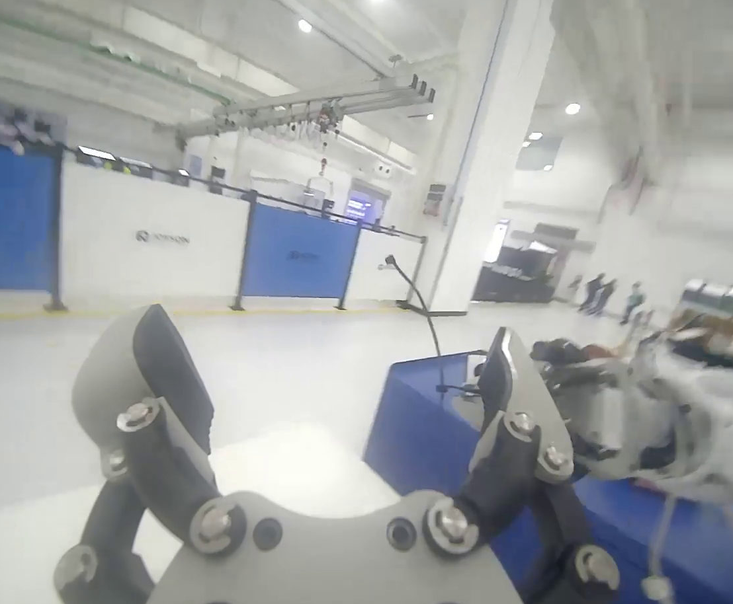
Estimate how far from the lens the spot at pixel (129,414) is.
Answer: approx. 0.068 m
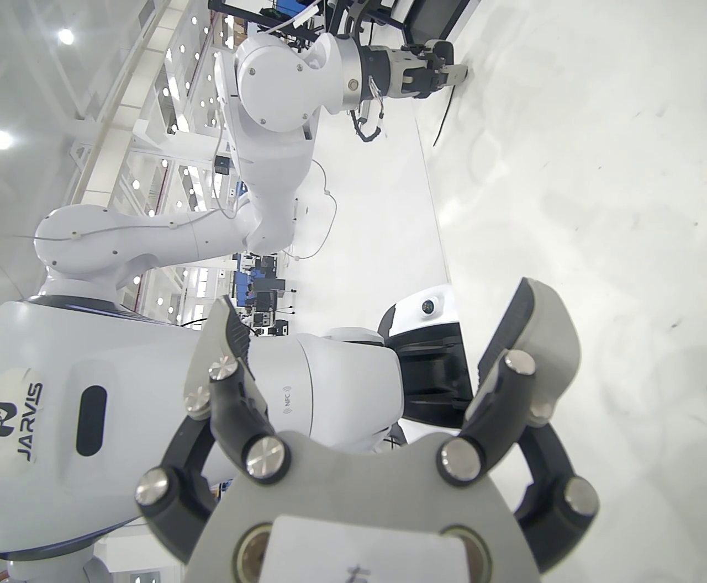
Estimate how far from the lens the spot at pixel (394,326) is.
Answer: approx. 1.036 m
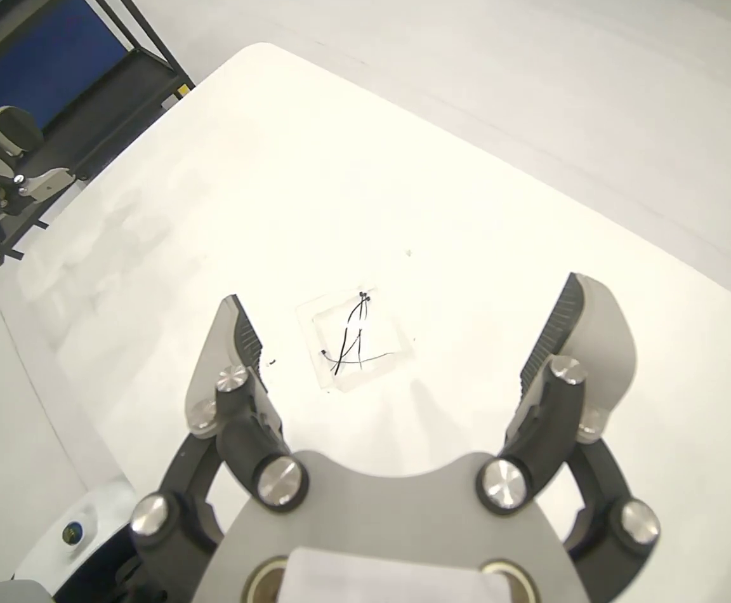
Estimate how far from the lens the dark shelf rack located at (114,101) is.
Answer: approx. 1.074 m
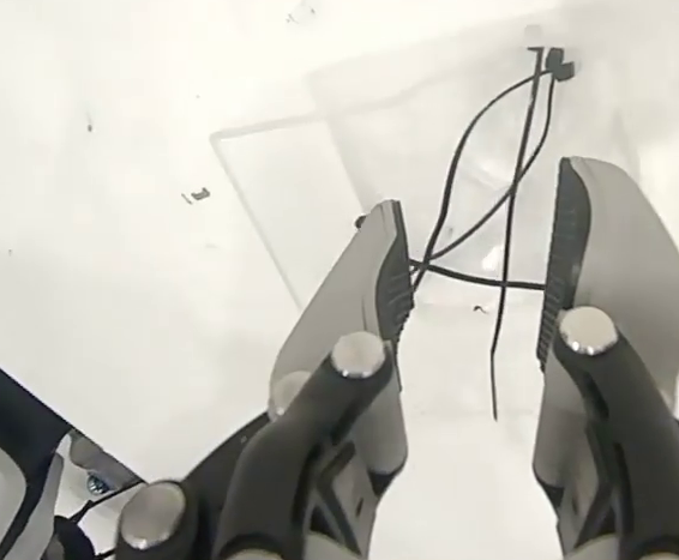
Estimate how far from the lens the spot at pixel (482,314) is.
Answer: approx. 0.186 m
